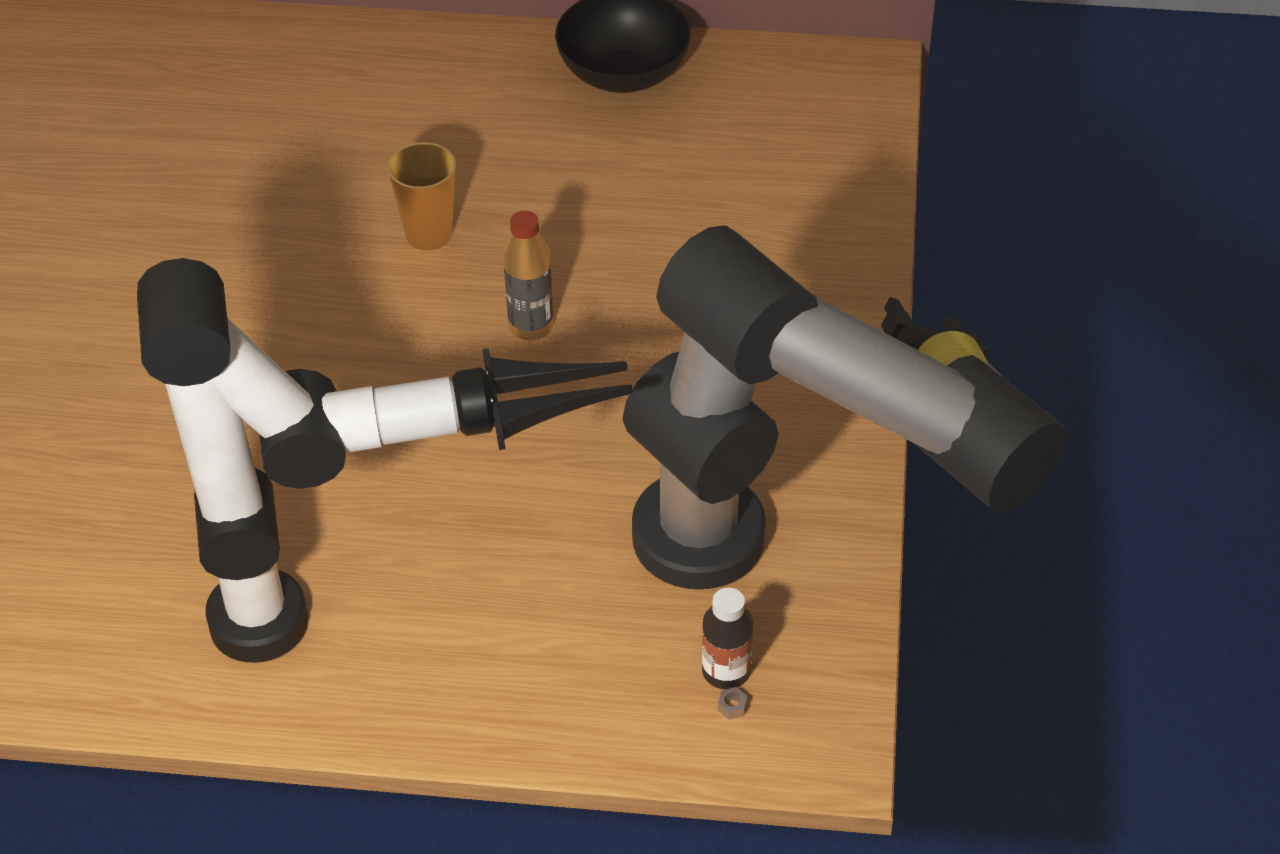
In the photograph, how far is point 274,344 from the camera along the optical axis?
8.308 ft

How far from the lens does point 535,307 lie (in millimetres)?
2496

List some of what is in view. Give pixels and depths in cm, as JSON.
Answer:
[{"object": "cup", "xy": [424, 193], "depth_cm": 254.8}, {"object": "bowl", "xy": [623, 42], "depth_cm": 286.1}]

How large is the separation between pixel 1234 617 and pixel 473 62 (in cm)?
124.2

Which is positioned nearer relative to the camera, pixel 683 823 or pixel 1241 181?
pixel 683 823

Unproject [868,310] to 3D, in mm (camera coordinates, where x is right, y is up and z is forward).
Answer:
(255, 130, 2559)

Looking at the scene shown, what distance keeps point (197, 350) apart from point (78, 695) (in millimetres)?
474

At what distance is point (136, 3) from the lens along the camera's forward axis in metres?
2.932

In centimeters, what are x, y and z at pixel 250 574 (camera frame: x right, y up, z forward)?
(-36.5, -13.8, 215.5)

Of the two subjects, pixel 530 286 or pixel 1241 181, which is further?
pixel 1241 181

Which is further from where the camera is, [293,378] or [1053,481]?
[1053,481]

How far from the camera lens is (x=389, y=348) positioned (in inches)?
99.48

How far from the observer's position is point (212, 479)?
6.780 feet

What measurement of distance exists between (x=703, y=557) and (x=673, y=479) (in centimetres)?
10.1

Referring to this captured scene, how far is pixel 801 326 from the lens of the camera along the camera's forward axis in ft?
6.884

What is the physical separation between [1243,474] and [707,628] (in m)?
1.322

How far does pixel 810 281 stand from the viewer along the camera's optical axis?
8.497 feet

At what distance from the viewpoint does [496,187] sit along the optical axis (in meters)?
2.697
